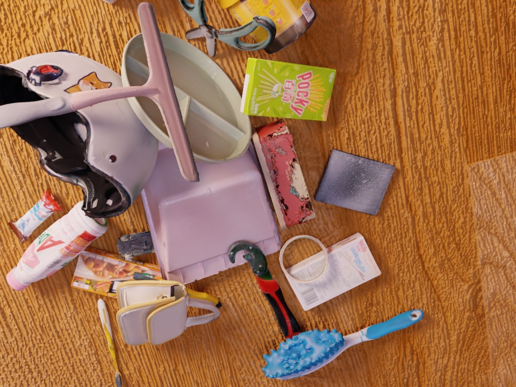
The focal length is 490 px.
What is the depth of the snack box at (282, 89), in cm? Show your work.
Edges: (243, 85), (331, 97)
Physical size parallel to the image plane ≈ 14.0 cm
Size in the image = √((331 - 243)² + (97 - 85)²) = 89 px
Distance = focal length · physical size / size in the image = 490 · 14.0 / 89 = 77.1 cm
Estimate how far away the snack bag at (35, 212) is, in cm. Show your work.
Edges: (14, 233), (55, 199)
Physical size parallel to the image plane ≈ 9.1 cm
Size in the image = √((55 - 14)² + (233 - 199)²) = 53 px
Distance = focal length · physical size / size in the image = 490 · 9.1 / 53 = 84.1 cm
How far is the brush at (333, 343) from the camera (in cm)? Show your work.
Edges: (271, 378), (416, 310)
Physical size parallel to the image plane ≈ 30.1 cm
Size in the image = √((416 - 271)² + (378 - 310)²) = 160 px
Distance = focal length · physical size / size in the image = 490 · 30.1 / 160 = 92.2 cm
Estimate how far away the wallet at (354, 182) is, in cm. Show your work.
Edges: (322, 174), (385, 191)
Physical size parallel to the image plane ≈ 11.4 cm
Size in the image = √((385 - 322)² + (191 - 174)²) = 65 px
Distance = focal length · physical size / size in the image = 490 · 11.4 / 65 = 85.9 cm
